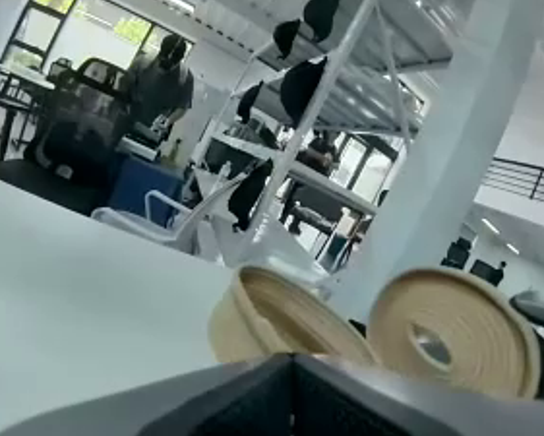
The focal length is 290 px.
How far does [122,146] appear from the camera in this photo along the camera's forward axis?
1.58 metres

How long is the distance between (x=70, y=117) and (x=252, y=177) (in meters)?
1.14

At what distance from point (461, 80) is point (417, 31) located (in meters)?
0.40

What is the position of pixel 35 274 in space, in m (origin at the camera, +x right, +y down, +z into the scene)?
(-0.254, 0.062, 0.265)

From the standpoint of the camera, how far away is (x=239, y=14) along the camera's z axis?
11.223 feet

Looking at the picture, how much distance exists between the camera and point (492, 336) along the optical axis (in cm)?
22.6

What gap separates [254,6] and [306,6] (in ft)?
10.00

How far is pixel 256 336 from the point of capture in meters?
0.28

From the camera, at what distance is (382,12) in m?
1.12

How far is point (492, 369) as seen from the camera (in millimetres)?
216

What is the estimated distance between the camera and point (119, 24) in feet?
13.21

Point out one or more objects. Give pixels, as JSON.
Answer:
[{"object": "box", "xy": [275, 318]}]

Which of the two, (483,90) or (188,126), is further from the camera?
(188,126)

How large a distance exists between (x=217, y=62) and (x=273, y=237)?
4.18m

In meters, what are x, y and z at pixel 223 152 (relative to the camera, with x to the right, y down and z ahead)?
(-0.471, -0.636, 2.758)

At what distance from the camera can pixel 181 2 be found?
3.40 meters

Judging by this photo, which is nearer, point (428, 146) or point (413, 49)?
point (428, 146)

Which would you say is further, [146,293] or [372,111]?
[372,111]
